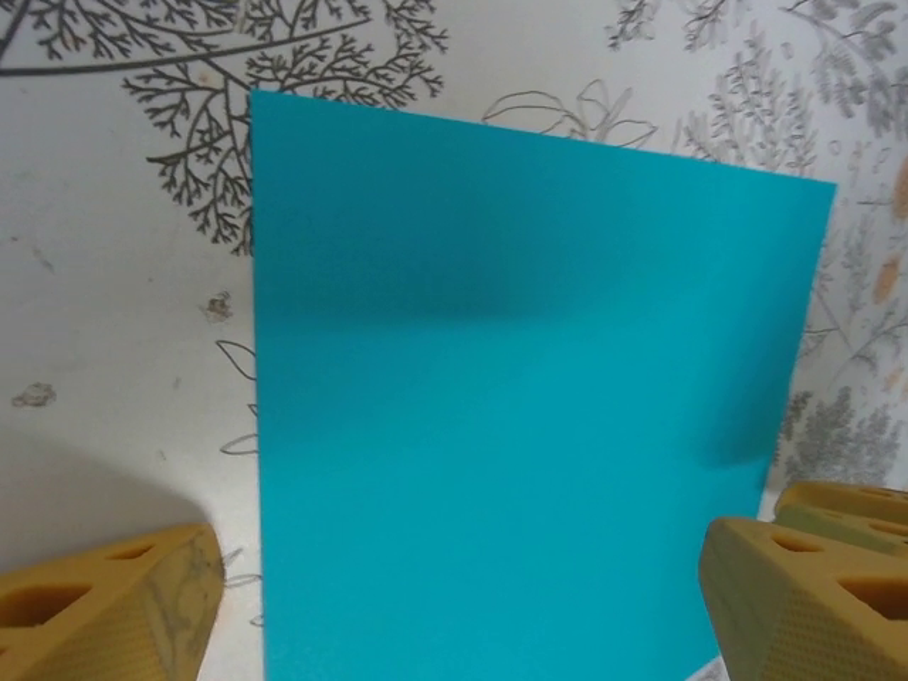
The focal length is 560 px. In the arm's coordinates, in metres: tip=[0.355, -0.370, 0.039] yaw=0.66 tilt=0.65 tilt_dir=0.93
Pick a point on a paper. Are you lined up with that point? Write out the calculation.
Paper: at (471, 287)
Where the gripper would land if lowered straight down: (388, 488)
Error right in the image: about 0.020 m
Error up in the image: about 0.039 m
Image right, in the arm's axes = (cos(yaw), sin(yaw)) = (cos(0.66), sin(0.66)) = (0.790, 0.613)
Image up, in the arm's axes = (-sin(yaw), cos(yaw)) = (-0.613, 0.790)
Move = error right * image right + error up * image up = 0.020 * (0.790, 0.613) + 0.039 * (-0.613, 0.790) = (-0.008, 0.043) m
Target = tip + move = (0.355, -0.370) + (-0.008, 0.043) = (0.347, -0.327) m
Length of the move = sqrt((-0.008)^2 + 0.043^2) = 0.044 m
Lined up (within 0.02 m)? 0.044 >= 0.02, so no
